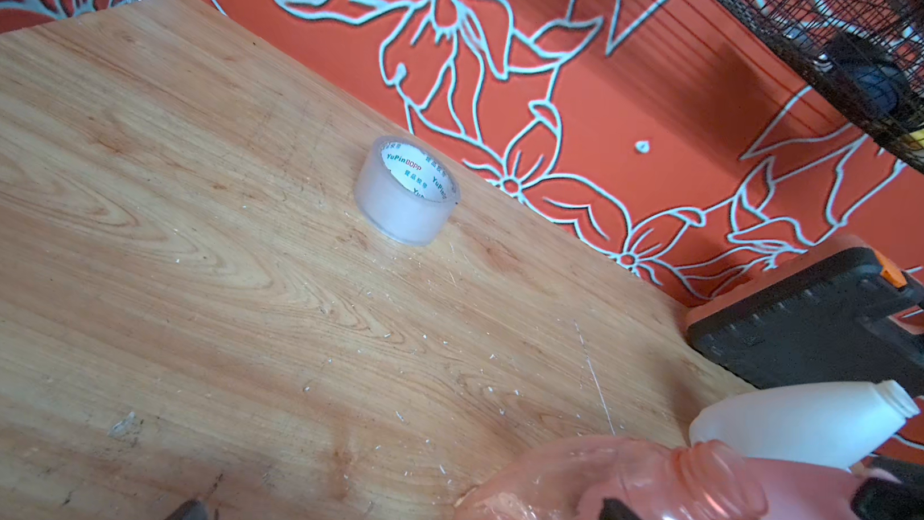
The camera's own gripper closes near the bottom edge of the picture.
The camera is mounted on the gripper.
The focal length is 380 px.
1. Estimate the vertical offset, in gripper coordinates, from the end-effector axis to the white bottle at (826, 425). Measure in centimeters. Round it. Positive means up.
-13
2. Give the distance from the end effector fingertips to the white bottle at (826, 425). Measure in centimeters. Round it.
40
